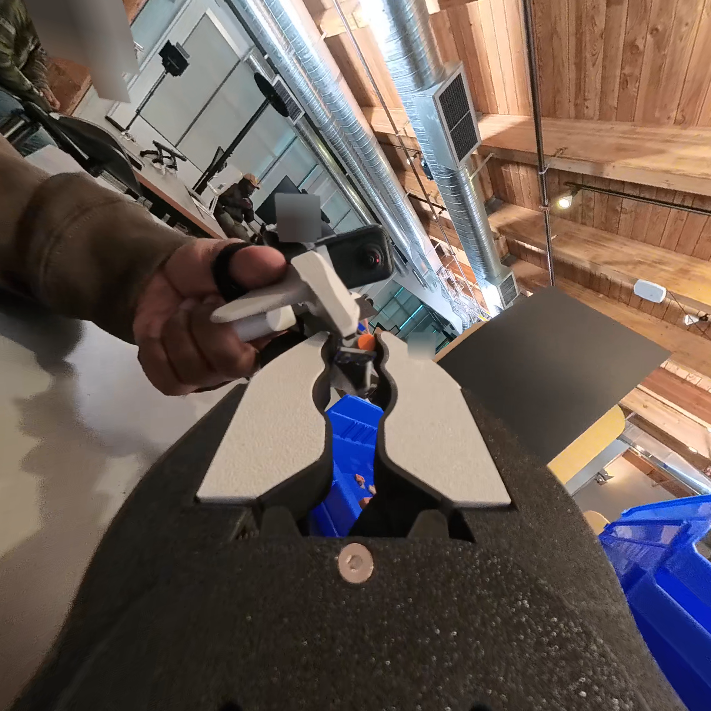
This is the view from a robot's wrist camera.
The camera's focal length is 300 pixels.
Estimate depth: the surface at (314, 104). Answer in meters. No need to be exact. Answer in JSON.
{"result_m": 4.6}
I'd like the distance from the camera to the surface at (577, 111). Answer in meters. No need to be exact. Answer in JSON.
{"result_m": 2.5}
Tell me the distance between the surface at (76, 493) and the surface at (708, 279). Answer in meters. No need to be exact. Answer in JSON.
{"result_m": 4.2}
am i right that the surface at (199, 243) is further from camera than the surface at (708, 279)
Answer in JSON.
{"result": false}
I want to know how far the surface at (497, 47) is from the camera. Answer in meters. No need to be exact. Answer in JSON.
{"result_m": 2.6}
